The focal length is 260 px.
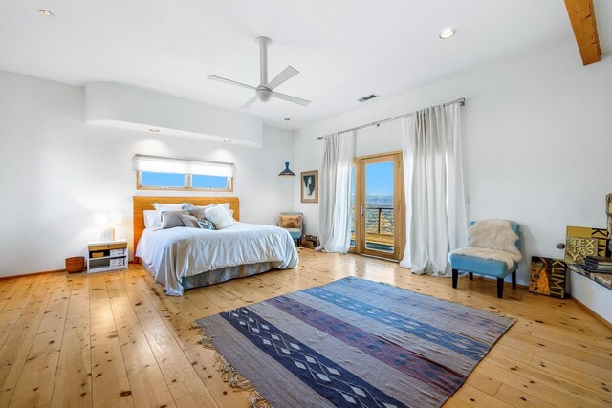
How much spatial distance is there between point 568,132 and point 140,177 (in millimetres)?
6557

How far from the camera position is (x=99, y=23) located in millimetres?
2754

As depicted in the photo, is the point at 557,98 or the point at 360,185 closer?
the point at 557,98

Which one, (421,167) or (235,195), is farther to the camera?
(235,195)

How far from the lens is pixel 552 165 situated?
10.4 ft

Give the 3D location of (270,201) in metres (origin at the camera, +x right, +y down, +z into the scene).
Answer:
(-0.93, -0.07, 6.69)

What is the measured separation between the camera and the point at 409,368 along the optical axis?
1807mm

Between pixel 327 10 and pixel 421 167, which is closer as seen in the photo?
pixel 327 10

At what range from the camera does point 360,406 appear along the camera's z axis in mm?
1475

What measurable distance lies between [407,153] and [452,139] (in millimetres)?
718

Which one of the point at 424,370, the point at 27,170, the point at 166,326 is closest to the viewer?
the point at 424,370

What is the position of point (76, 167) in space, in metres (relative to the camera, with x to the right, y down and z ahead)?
(-3.85, -0.61, 4.32)

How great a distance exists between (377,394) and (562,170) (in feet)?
11.3

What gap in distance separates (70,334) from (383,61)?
4.60 m

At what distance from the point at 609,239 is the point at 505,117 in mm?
1828

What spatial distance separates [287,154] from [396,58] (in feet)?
13.0

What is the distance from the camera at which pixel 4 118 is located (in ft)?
12.5

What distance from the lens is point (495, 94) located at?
359cm

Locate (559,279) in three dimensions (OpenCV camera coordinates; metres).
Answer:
(2.97, 0.88, 3.01)

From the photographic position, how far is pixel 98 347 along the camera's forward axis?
2.07 metres

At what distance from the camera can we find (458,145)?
152 inches

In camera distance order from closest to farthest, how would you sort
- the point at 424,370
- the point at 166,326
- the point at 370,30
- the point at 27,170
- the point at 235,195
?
the point at 424,370 < the point at 166,326 < the point at 370,30 < the point at 27,170 < the point at 235,195

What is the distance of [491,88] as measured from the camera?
11.9 ft
